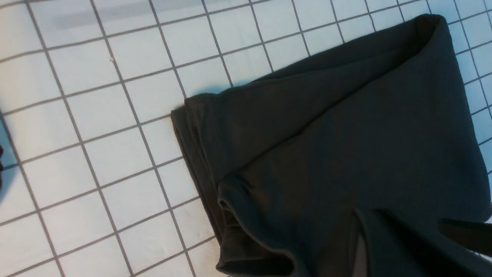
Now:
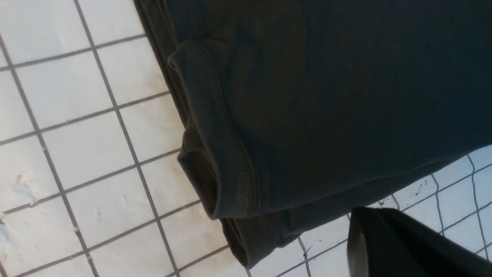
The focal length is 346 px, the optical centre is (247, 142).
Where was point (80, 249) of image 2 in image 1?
out of view
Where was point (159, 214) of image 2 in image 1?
out of view
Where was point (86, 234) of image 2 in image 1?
out of view
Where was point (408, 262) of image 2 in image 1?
on the gripper
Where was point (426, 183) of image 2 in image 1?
out of view
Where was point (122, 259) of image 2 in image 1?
out of view
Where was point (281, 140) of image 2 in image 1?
out of view
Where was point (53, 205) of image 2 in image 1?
out of view
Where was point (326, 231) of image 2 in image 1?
out of view
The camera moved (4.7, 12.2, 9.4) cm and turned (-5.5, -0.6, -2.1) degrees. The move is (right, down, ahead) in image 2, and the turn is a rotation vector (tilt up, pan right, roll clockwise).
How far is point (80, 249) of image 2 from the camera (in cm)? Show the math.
In image 1: out of view, so can't triangulate
Depth: about 22.5 cm
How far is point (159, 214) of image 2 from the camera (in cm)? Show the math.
In image 1: out of view, so can't triangulate
Depth: about 24.1 cm
